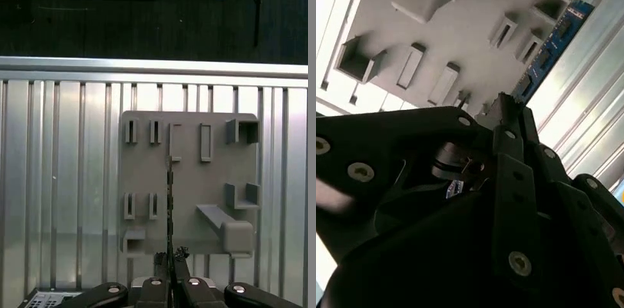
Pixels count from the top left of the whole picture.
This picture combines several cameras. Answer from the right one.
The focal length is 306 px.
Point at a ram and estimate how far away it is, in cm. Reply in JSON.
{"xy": [553, 42], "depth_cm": 15.6}
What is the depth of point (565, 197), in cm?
9.9
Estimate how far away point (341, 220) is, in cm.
7.2
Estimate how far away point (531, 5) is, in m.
0.338
